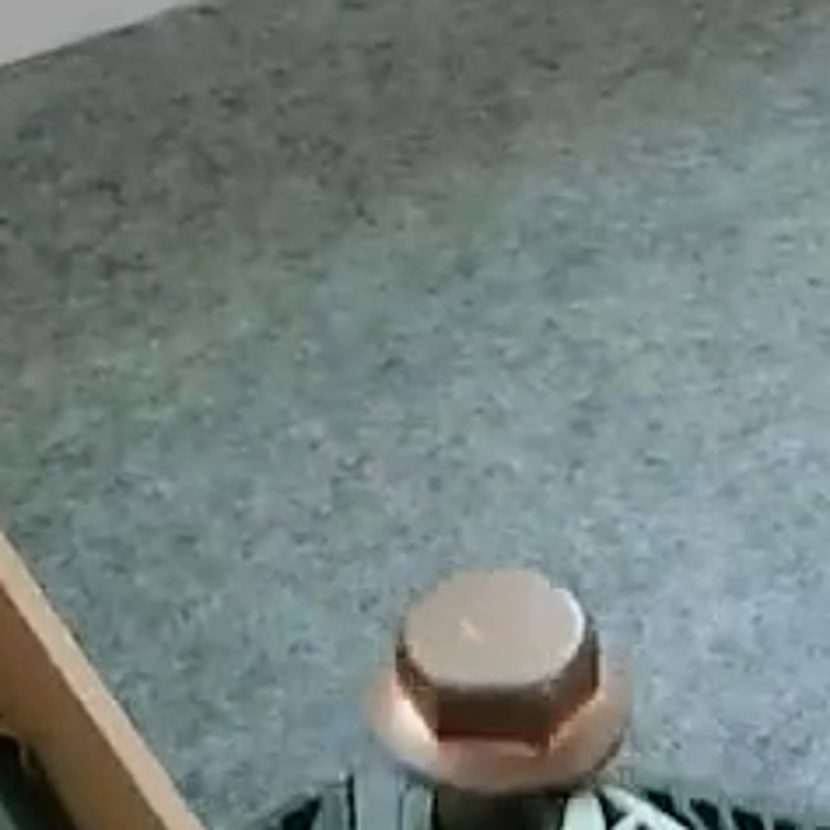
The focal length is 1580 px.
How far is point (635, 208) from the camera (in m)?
0.43
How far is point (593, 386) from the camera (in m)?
0.39
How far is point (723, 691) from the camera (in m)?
0.34
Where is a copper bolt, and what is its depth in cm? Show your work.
Location: (495, 702)
Opposite edges: (401, 635), (617, 743)
Apparent size = √((617 - 401)² + (743 - 635)²) = 241 px
Actual size ≈ 1.8 cm
Depth = focal length · actual size / apparent size = 1580 · 1.8 / 241 = 11.8 cm
